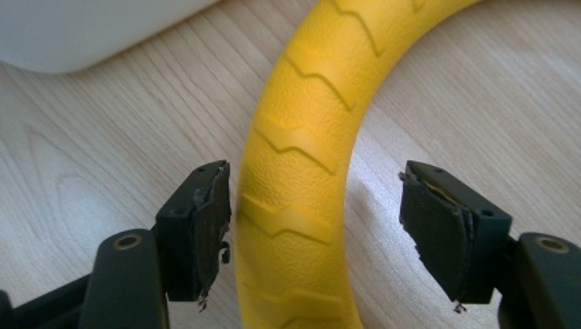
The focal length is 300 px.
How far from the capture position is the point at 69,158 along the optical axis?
13.9 centimetres

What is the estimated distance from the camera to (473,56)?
0.458ft

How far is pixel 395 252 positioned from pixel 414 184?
5.3 cm

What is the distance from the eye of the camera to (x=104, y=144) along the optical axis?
0.139 meters

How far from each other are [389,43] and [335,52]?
0.85 inches

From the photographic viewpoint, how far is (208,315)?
0.127m

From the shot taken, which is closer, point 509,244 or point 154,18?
point 509,244

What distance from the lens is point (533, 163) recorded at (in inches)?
5.25

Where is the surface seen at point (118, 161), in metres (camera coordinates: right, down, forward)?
(-0.080, -0.002, 0.138)

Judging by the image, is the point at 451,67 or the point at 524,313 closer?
the point at 524,313

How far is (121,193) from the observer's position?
13.6 centimetres

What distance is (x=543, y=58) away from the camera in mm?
138

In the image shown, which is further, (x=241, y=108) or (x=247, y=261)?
(x=241, y=108)

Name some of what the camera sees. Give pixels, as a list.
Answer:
- yellow ring [302,170]

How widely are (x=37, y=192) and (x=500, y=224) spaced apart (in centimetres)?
17.9

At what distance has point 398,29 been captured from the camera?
0.340 feet

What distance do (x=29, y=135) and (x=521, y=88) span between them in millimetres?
233

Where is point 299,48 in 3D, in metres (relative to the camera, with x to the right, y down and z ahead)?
(0.003, -0.040, 0.102)
